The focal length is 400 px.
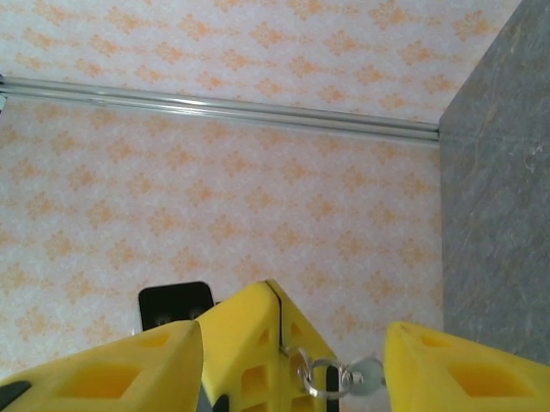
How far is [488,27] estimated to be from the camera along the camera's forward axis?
55.8 cm

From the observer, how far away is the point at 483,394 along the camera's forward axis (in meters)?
0.07

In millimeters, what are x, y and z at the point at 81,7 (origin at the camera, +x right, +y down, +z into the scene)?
(-320, -328, 655)

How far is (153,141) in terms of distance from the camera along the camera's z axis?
85.3cm

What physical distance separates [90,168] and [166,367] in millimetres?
849

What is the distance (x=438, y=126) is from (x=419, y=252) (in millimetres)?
265

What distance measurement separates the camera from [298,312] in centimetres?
14.0

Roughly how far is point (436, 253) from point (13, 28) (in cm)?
89.0

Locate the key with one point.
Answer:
[362, 374]

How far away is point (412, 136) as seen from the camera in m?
0.82

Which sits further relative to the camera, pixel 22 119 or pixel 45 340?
pixel 22 119

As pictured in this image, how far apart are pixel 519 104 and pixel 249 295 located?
0.48 metres

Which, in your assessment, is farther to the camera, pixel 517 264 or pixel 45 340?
pixel 45 340

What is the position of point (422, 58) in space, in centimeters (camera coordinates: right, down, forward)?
(24.7, -24.6, 64.4)

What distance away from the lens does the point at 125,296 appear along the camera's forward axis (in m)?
0.75

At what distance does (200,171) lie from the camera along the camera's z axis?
827mm

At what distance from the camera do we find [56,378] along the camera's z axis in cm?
6.9

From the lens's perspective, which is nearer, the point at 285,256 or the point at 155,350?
the point at 155,350
